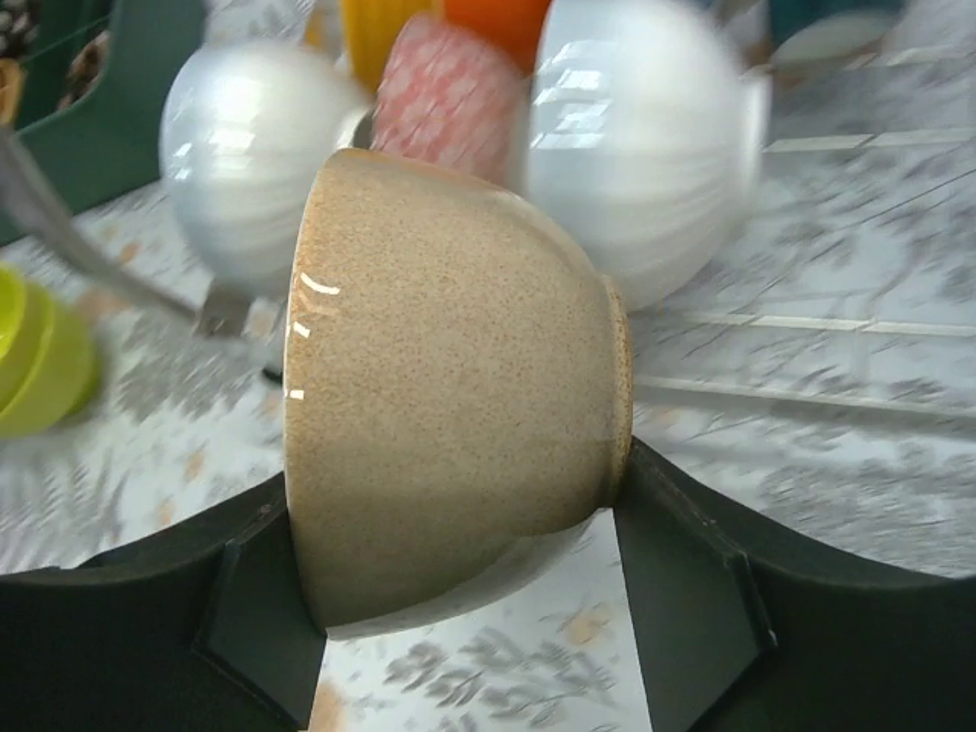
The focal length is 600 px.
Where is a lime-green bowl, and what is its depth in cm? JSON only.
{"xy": [58, 385], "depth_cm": 38.3}
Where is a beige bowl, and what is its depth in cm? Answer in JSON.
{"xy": [459, 346], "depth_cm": 10.3}
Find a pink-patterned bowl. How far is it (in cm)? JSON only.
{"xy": [452, 98], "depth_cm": 20.3}
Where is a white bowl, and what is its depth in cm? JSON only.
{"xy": [648, 121], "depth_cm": 16.8}
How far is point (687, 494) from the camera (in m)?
0.103
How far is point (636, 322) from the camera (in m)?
0.295
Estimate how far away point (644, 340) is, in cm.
29.1
